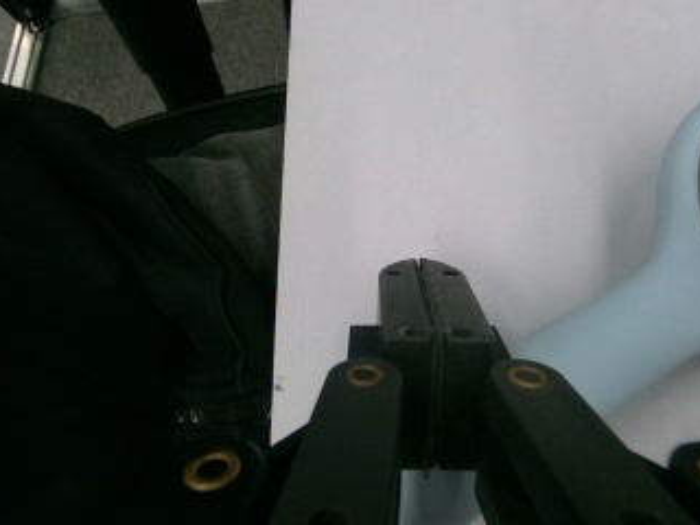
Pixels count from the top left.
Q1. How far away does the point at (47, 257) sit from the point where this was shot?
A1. 182 mm

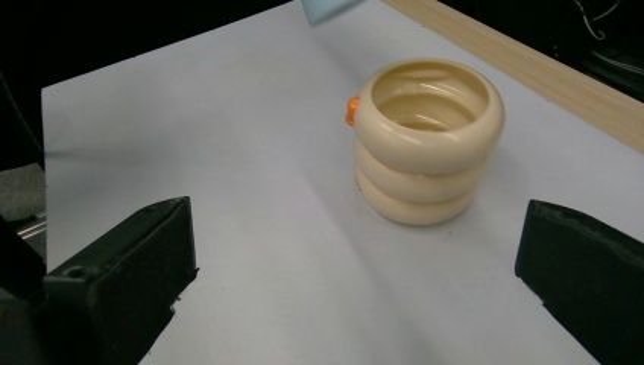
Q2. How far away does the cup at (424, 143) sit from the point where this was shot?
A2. 201 mm

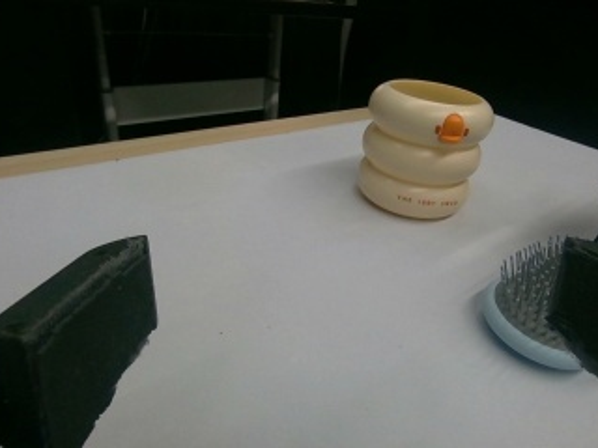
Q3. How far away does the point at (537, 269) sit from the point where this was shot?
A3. 242 mm

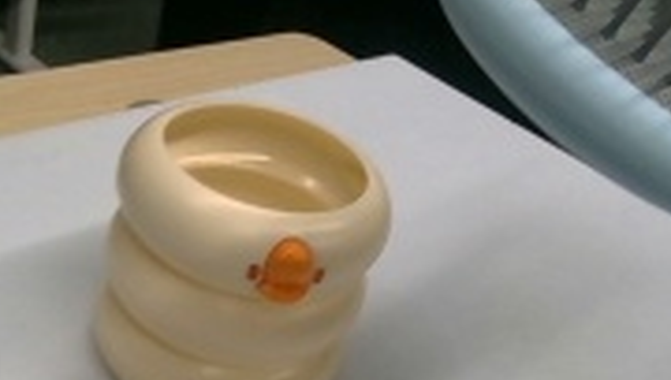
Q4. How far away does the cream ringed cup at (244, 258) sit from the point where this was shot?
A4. 264 mm

